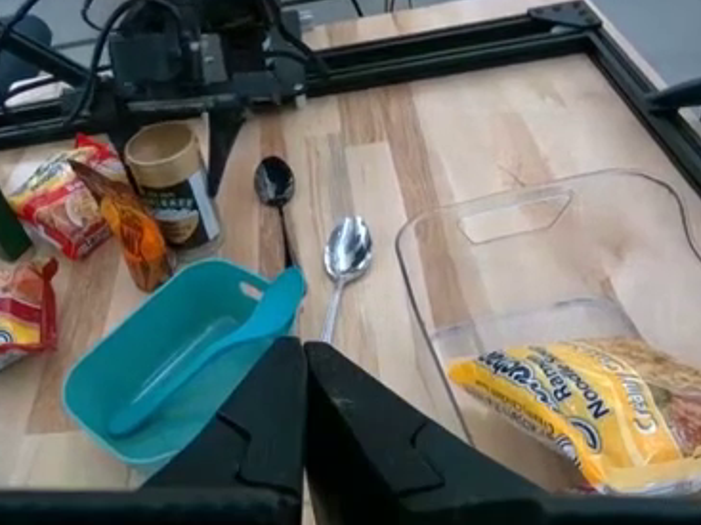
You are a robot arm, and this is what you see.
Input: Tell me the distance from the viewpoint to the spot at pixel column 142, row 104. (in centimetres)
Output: 48.4 cm
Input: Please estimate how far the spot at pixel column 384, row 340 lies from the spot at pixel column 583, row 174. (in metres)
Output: 0.247 m
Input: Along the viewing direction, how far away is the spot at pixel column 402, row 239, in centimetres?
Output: 53.9 cm
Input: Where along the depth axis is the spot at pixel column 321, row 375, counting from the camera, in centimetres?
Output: 8.8 cm
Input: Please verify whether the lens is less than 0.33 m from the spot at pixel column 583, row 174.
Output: no
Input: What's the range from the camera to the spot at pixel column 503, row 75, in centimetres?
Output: 70.4 cm
